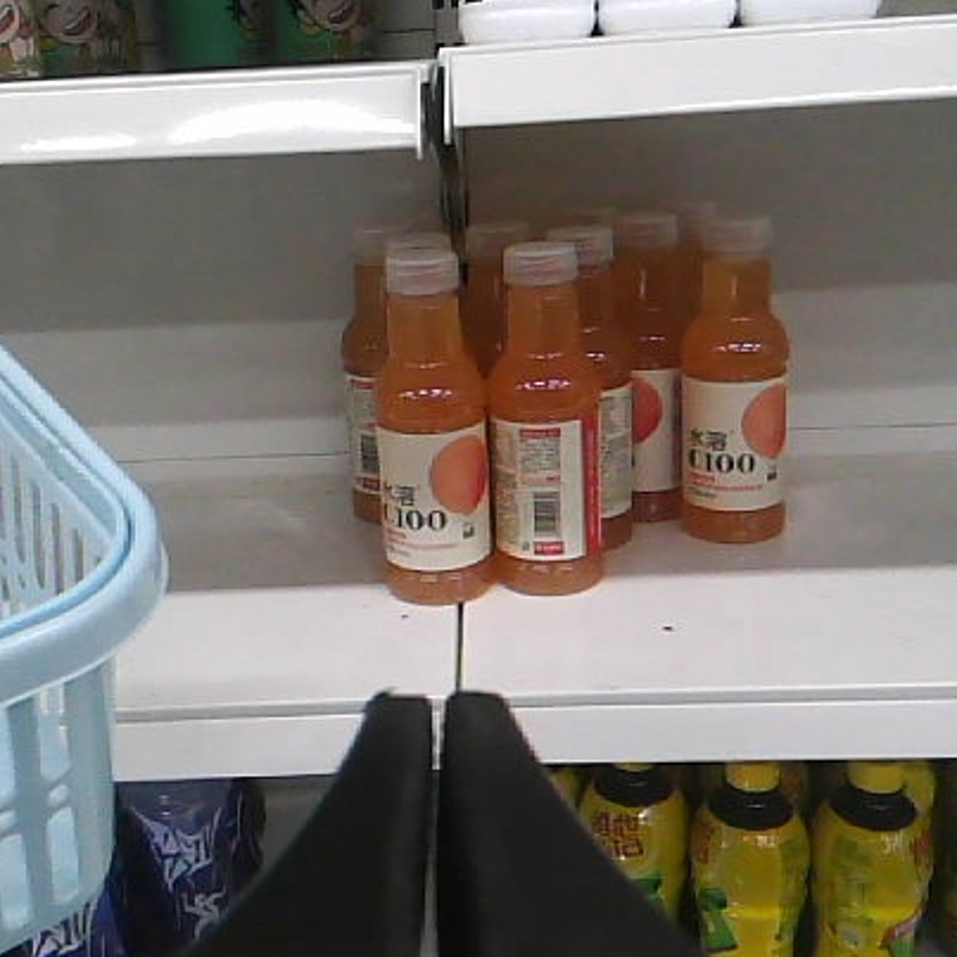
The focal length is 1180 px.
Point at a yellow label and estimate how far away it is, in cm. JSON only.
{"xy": [749, 872], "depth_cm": 66.9}
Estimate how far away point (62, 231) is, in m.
0.84
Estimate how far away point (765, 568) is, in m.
0.69
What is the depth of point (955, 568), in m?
0.68
